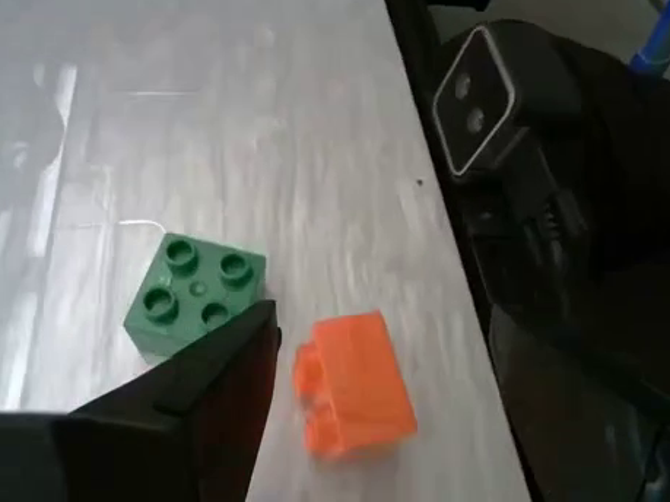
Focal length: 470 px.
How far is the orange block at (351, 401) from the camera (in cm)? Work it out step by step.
Actual size ≈ 3.3 cm
Opposite edges: (328, 318), (365, 450)
Size in pixels = √((365 − 328)² + (450 − 318)²) = 137 px
Depth = focal length × actual size / size in pixels = 470 × 3.3 / 137 = 11.3 cm
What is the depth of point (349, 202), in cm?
18.5
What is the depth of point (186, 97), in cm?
20.2
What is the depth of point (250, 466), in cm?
8.5
